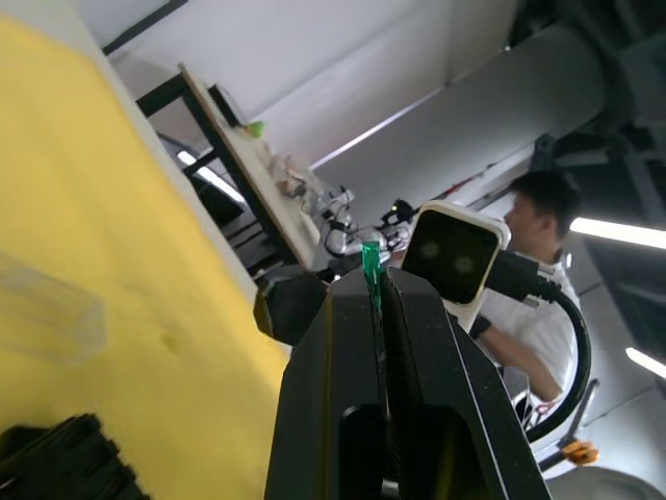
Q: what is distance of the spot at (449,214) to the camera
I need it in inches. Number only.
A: 8.1
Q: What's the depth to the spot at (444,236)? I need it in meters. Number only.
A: 0.209
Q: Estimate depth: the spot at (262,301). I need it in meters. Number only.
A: 0.179
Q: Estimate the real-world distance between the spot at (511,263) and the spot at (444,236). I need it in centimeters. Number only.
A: 3.4
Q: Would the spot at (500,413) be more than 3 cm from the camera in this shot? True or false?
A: true
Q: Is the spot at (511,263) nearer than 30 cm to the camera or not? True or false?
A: true
